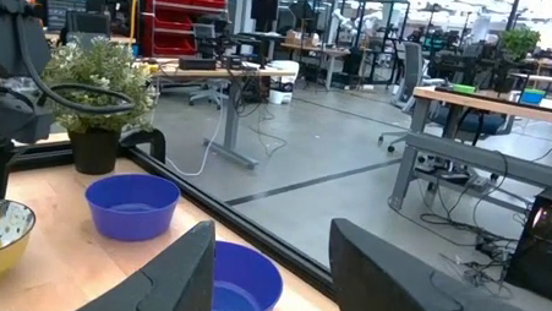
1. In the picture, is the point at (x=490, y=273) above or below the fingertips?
below
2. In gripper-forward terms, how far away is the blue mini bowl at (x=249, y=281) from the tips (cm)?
23.9
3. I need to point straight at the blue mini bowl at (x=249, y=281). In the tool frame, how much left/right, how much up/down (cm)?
0.6 to the right, 19.6 down
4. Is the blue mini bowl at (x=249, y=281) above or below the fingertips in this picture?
below
